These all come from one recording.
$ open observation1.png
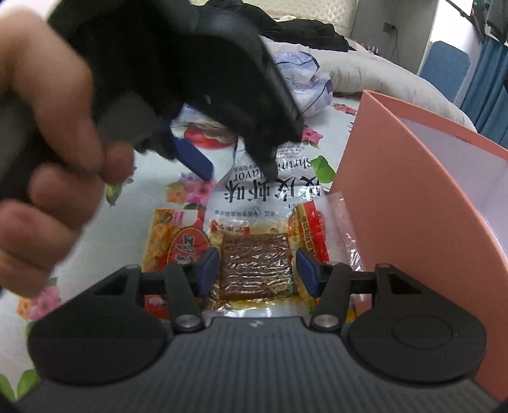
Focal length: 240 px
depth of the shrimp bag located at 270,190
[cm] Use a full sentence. As far as I can tell, the shrimp bag located at 270,190 is 21.2 cm from the camera.
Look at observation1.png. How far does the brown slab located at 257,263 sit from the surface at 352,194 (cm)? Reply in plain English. Straight-line distance, the surface at 352,194 to the brown slab located at 257,263: 9.3 cm.
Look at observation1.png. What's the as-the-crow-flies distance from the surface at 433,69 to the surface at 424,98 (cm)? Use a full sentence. The Euclidean distance from the surface at 433,69 to the surface at 424,98 measures 113.8 cm.
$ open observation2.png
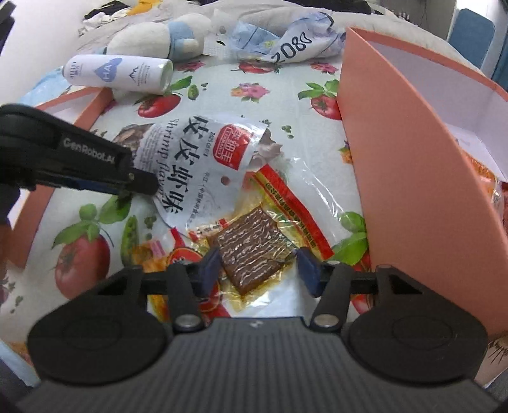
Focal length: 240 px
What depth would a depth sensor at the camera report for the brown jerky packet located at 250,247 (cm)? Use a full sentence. The image puts the brown jerky packet located at 250,247 at a depth of 15.5 cm.
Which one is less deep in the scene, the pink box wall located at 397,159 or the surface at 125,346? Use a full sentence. In the comparison between the pink box wall located at 397,159 and the surface at 125,346, the closer to the camera is the surface at 125,346.
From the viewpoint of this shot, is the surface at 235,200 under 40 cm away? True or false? true
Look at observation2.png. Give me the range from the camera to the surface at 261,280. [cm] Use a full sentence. From where the picture was taken, the surface at 261,280 is about 15.3 cm away.
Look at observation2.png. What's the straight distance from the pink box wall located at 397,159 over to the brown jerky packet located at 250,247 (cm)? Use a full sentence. The straight-line distance between the pink box wall located at 397,159 and the brown jerky packet located at 250,247 is 11.3 cm.
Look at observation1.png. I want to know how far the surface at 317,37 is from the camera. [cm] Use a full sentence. The camera is separated from the surface at 317,37 by 51.3 cm.
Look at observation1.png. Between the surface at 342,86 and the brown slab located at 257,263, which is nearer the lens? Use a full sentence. Between the brown slab located at 257,263 and the surface at 342,86, the one more in the foreground is the brown slab located at 257,263.
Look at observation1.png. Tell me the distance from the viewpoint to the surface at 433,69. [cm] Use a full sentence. Looking through the camera, the surface at 433,69 is about 109.8 cm away.
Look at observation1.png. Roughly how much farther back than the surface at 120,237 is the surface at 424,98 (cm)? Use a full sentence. Behind the surface at 120,237, at a greater camera distance, sits the surface at 424,98, by 31.6 cm.
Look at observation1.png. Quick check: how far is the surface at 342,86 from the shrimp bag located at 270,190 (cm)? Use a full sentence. The surface at 342,86 and the shrimp bag located at 270,190 sit about 38.7 cm from each other.
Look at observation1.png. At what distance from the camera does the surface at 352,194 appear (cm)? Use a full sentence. Seen from the camera, the surface at 352,194 lies at a depth of 18.0 cm.
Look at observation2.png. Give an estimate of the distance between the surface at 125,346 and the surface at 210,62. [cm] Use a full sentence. The 3D distance between the surface at 125,346 and the surface at 210,62 comes to 47.0 cm.
